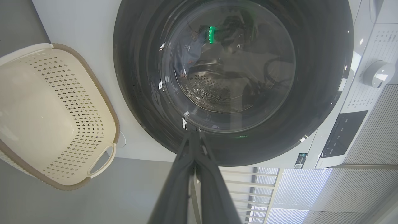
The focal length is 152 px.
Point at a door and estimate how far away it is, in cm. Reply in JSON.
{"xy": [140, 93], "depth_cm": 34.2}
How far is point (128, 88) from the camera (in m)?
0.34
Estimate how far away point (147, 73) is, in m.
0.33
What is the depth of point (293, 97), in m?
0.32
